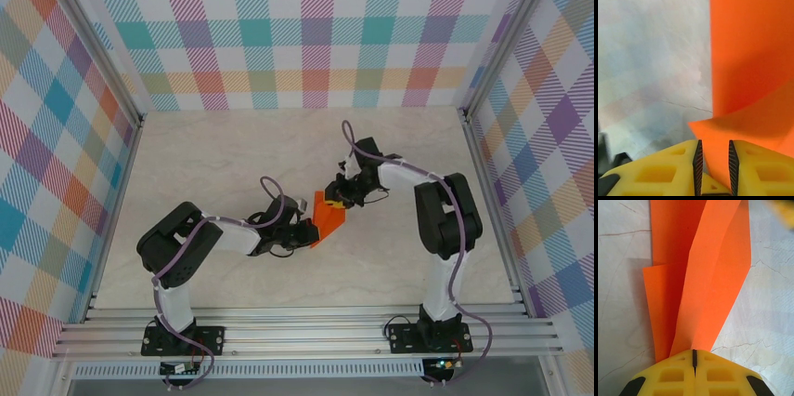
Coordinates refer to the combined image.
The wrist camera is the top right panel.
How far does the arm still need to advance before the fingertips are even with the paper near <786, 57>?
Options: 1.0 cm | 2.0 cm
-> 2.0 cm
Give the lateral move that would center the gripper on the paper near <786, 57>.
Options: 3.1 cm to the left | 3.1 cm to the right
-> 3.1 cm to the right
